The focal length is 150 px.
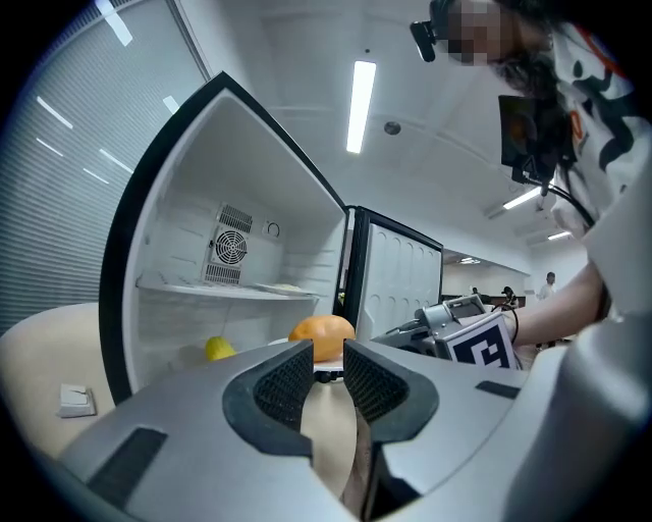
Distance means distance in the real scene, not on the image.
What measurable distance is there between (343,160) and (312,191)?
3.076 m

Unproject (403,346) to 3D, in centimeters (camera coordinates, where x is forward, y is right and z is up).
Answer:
(17.5, 10.0, -11.1)

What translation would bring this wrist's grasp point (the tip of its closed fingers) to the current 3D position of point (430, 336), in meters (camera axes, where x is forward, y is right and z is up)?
(0.037, 0.110, -0.033)

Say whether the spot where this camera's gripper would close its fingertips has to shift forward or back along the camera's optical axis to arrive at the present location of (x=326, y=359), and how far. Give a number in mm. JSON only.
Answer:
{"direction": "forward", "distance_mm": 69}

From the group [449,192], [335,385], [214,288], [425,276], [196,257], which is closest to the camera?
[214,288]

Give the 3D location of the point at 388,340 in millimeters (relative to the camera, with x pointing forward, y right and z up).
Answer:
(186, 82, -105)

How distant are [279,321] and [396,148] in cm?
315.6

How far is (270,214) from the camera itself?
426mm

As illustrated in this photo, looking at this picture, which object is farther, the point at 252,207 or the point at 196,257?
the point at 252,207

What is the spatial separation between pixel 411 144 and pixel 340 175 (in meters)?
1.418

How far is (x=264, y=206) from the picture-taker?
393 millimetres

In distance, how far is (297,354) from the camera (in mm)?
88

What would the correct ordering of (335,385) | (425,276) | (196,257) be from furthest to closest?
(425,276) → (335,385) → (196,257)

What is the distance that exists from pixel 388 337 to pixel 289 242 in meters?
0.389

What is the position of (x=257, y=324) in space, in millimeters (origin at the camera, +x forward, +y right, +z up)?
(407, -204, -183)

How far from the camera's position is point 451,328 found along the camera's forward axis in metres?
0.130

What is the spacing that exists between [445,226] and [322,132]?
2.966 metres

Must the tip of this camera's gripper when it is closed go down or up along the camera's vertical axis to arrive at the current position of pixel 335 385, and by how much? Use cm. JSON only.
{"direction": "down", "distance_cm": 26.3}

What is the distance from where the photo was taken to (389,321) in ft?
1.328

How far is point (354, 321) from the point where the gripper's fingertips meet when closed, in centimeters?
26.9

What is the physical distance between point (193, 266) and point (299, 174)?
28.5 centimetres

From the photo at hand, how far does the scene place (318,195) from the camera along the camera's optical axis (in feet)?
1.072

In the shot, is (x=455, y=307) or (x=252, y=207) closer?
(x=455, y=307)

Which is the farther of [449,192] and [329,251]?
[449,192]

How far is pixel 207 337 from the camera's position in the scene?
279mm

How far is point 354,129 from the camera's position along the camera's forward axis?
1.524m

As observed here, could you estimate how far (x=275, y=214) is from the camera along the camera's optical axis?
0.436m
